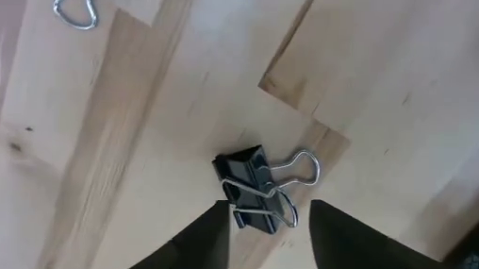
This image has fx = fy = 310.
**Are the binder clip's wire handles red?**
No, the binder clip's wire handles are silver.

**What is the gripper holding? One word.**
Nothing

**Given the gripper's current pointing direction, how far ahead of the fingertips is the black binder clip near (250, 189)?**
That'd be 0.025 metres.

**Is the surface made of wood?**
Yes, the surface is light-coloured wood.

